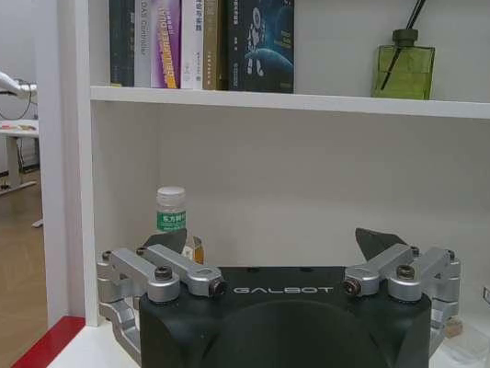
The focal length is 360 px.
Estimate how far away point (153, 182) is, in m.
0.67
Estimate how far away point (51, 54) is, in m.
0.69
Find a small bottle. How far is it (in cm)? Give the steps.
Position in the image: (404, 69)
Endpoints: (377, 61), (432, 67)
Apparent span = √((432 − 377)² + (67 − 61)²) = 55 px
Real span ≈ 8.7 cm
Distance from the camera = focal length × real span / apparent span = 360 × 8.7 / 55 = 56.9 cm
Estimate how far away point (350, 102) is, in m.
0.42
